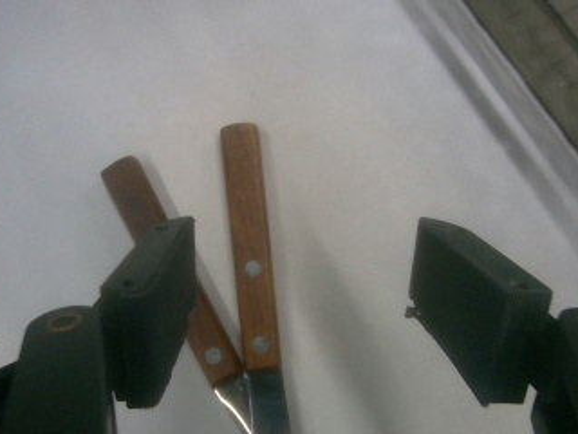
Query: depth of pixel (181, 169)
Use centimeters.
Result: Around 16.9 cm.
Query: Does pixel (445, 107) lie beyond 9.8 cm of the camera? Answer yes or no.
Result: Yes.
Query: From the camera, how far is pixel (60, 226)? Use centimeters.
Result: Around 16.3 cm.
